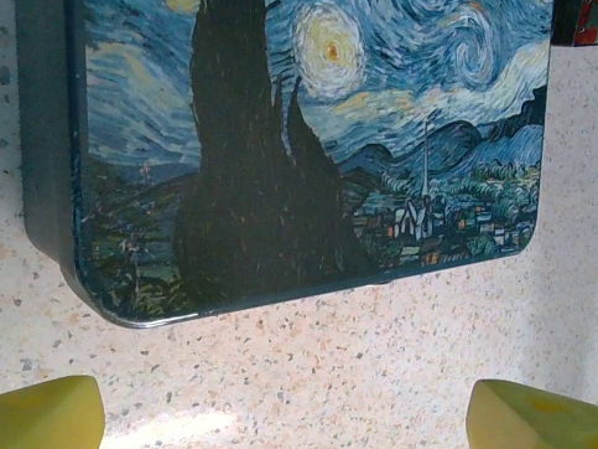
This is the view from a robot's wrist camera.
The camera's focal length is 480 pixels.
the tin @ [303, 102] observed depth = 4.5 inches.
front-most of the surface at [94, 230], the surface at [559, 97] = The surface at [94, 230].
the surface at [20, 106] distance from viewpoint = 5.5 inches.
